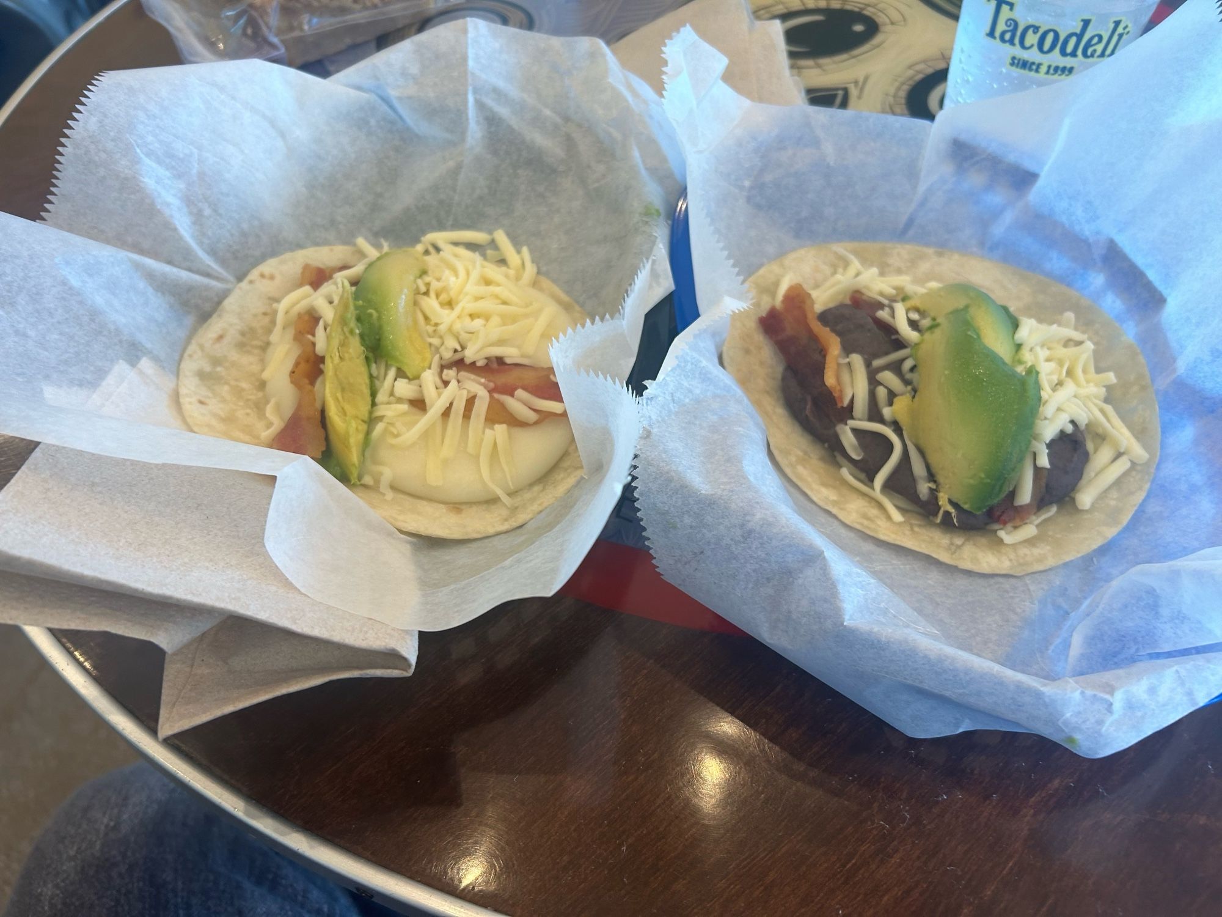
Sanity check: how long is the flour tortilla located at (916, 524) really? Roughly is fine. Don't use digits. -> one hundred fifty-two millimetres
Sanity check: how long is the black bean filling really? Roughly is fine. Don't use digits. -> one hundred millimetres
Sanity check: how long is the taco located at (946, 401) really? Roughly is fine. Don't use digits. -> one hundred forty-seven millimetres
Estimate the distance that separates the flour tortilla located at (916, 524) and the avocado slice located at (968, 412). Roughly is fine. Don't use digits. -> forty millimetres
Along the viewing direction, how far away is the black bean filling? Roughly is fine. Don't use digits. -> three hundred sixty-four millimetres
